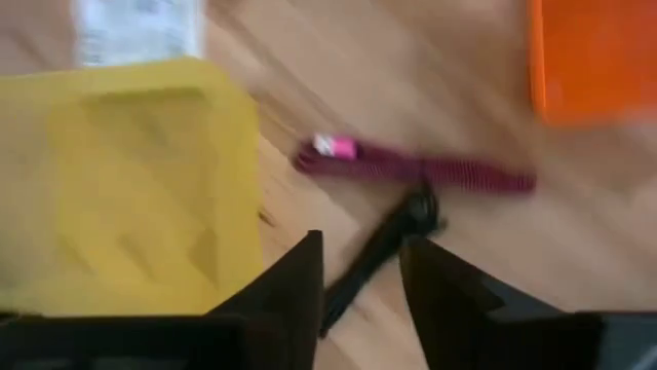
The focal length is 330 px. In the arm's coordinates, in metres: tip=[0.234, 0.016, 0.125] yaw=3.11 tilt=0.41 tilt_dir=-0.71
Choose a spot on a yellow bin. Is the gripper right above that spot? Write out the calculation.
Yellow bin: pixel (128, 139)
Where the gripper would land: (412, 192)
Error right in the picture ≈ -0.261 m
Error up in the picture ≈ 0.041 m
Picture right, in the arm's axes = (cos(yaw), sin(yaw)) = (cos(3.11), sin(3.11)) = (-1.000, 0.032)
Picture up, in the arm's axes = (-sin(yaw), cos(yaw)) = (-0.032, -1.000)
Move = error right × picture right + error up × picture up = -0.261 × (-1.000, 0.032) + 0.041 × (-0.032, -1.000) = (0.260, -0.049) m
Goal = tip + move = (0.234, 0.016) + (0.260, -0.049) = (0.494, -0.033) m
Length of the move = √(0.260² + (-0.049)²) = 0.265 m
Lined up (within 0.02 m)? 0.265 ≥ 0.02, so no
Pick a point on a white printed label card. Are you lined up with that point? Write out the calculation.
White printed label card: pixel (133, 31)
Where the gripper would land: (412, 192)
Error right in the picture ≈ -0.234 m
Error up in the picture ≈ 0.132 m
Picture right, in the arm's axes = (cos(yaw), sin(yaw)) = (cos(3.11), sin(3.11)) = (-1.000, 0.032)
Picture up, in the arm's axes = (-sin(yaw), cos(yaw)) = (-0.032, -1.000)
Move = error right × picture right + error up × picture up = -0.234 × (-1.000, 0.032) + 0.132 × (-0.032, -1.000) = (0.230, -0.139) m
Goal = tip + move = (0.234, 0.016) + (0.230, -0.139) = (0.464, -0.123) m
Length of the move = √(0.230² + (-0.139)²) = 0.269 m
Lined up (within 0.02 m)? 0.269 ≥ 0.02, so no
